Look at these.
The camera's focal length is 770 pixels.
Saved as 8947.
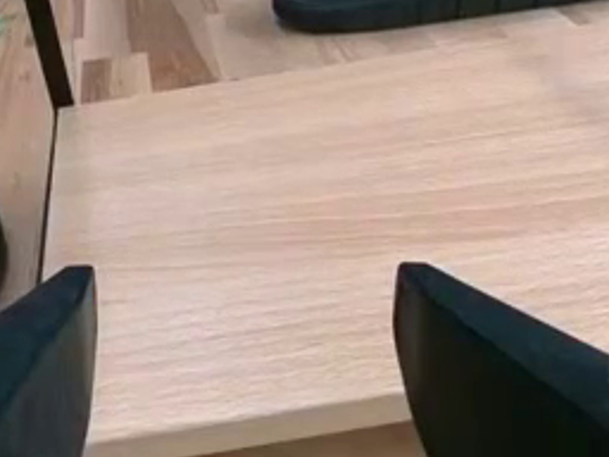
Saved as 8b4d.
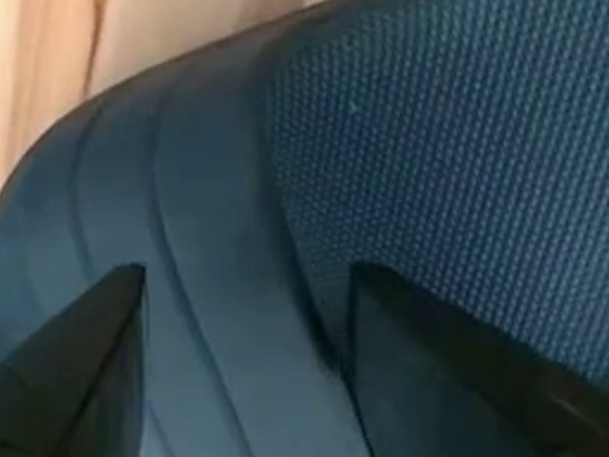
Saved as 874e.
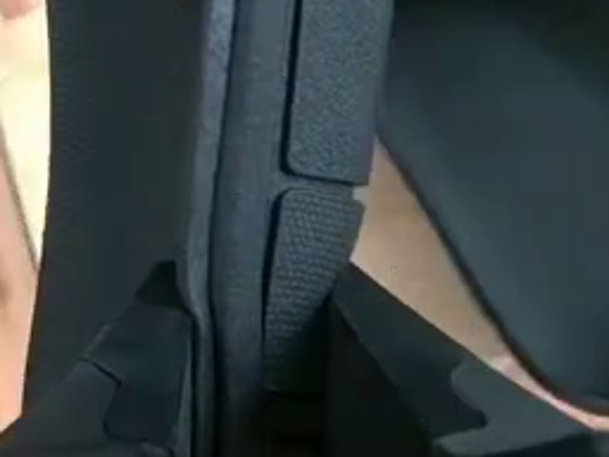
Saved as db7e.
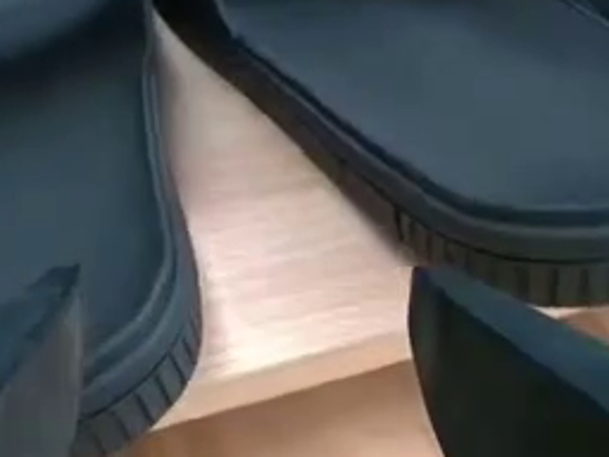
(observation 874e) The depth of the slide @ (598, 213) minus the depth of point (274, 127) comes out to 15.2 centimeters.
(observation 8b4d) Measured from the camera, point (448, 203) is 11.5 centimeters away.
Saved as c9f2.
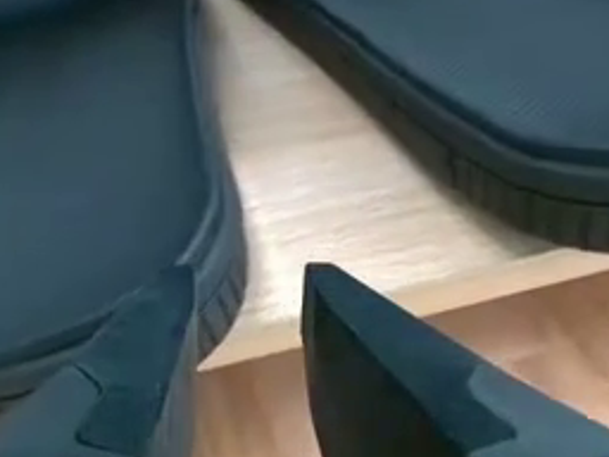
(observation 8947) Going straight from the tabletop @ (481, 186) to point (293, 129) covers 8.3 centimeters.
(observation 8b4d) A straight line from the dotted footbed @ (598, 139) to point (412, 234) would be 2.8 centimeters long.
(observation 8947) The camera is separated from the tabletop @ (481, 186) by 29.4 centimeters.
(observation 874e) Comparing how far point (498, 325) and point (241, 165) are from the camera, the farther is point (498, 325).
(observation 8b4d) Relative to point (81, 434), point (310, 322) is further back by 5.7 centimeters.
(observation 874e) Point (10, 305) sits 35.9 centimeters from the camera.
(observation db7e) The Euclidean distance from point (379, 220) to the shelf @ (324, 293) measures 2.4 centimeters.
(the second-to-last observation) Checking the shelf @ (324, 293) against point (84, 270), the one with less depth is point (84, 270).
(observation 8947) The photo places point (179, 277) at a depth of 26.0 centimeters.
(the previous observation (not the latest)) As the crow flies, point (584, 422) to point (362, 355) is 11.3 centimeters.
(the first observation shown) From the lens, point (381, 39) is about 51.0 centimeters away.
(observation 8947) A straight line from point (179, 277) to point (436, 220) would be 9.1 centimeters long.
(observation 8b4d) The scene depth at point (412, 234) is 11.7 centimeters.
